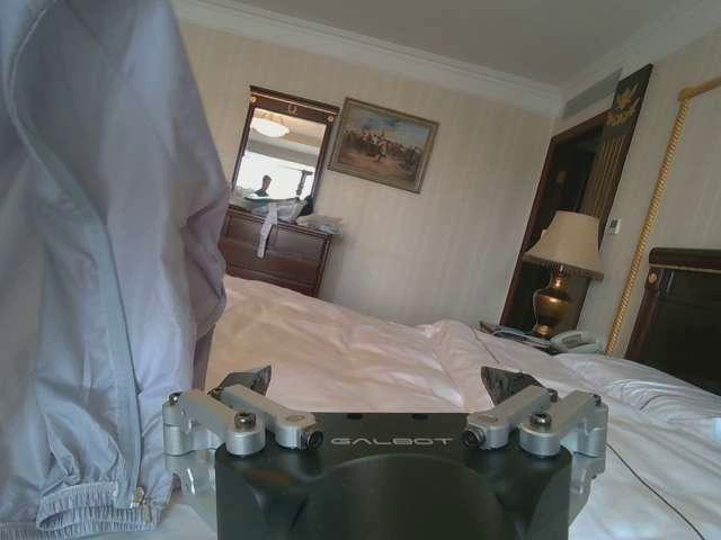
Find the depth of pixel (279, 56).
About 3.69 m.
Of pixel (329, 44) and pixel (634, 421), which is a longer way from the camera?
Pixel (329, 44).
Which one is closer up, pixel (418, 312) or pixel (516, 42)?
Pixel (516, 42).
